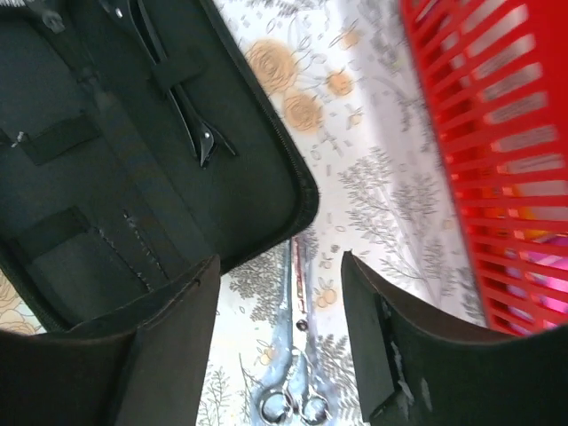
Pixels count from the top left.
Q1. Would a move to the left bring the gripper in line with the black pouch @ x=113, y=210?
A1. yes

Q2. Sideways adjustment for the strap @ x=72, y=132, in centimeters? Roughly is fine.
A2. left 13 cm

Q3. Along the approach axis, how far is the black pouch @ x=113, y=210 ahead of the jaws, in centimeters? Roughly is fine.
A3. 6 cm

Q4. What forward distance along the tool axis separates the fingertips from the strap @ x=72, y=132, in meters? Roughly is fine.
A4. 0.10 m

